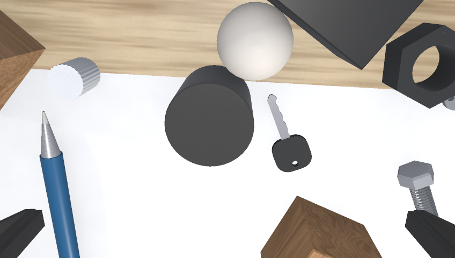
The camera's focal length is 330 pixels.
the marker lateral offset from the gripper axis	left: 111 millimeters
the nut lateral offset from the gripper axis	right: 95 millimeters
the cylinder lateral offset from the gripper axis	left: 7 millimeters
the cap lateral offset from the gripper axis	left: 82 millimeters
